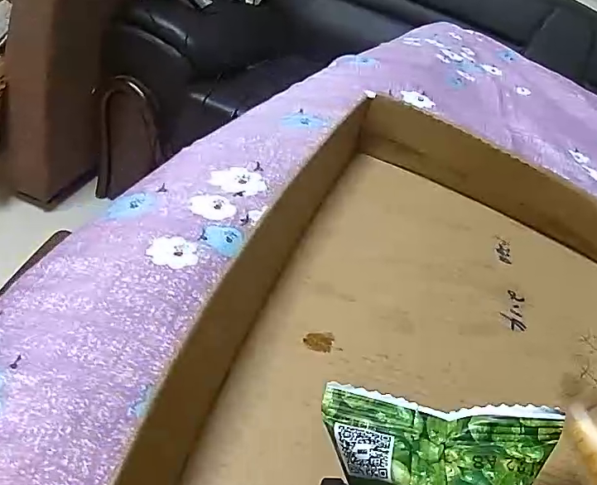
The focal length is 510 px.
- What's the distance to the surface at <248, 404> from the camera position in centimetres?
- 16.0 centimeters
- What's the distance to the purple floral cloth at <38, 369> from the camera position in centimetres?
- 14.6 centimeters
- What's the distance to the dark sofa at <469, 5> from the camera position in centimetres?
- 135.0 centimeters
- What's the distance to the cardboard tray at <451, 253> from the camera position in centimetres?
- 24.8 centimeters
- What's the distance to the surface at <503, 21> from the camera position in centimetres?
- 133.0 centimeters
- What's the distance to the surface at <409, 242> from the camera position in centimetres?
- 24.6 centimeters
